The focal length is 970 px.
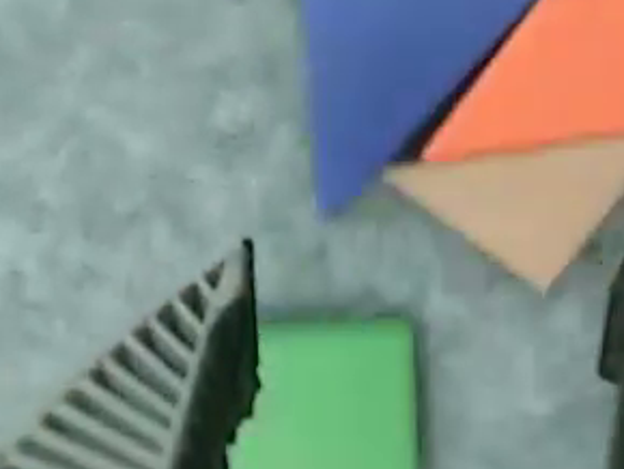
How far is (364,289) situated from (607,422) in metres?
0.050

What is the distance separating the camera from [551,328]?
0.567 ft

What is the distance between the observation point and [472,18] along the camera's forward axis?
154mm

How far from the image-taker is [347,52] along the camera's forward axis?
6.10 inches

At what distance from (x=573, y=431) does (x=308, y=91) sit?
7.7cm

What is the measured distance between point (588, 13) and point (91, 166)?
0.088 metres

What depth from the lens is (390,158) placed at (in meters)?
0.159

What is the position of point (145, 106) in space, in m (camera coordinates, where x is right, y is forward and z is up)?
(-0.029, 0.167, 0.022)

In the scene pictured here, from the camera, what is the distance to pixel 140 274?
0.566 ft

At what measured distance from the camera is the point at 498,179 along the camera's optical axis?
0.159 metres

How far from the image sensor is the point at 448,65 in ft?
0.509

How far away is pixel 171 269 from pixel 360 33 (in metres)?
0.053

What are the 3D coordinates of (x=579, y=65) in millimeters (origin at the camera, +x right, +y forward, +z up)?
(44, 155, 27)

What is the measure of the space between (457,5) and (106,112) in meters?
0.062

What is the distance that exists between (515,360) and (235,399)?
74 millimetres

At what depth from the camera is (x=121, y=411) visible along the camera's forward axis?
0.323ft

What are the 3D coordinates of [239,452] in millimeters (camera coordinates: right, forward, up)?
(-12, 167, -36)

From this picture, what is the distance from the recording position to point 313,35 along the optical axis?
155 mm
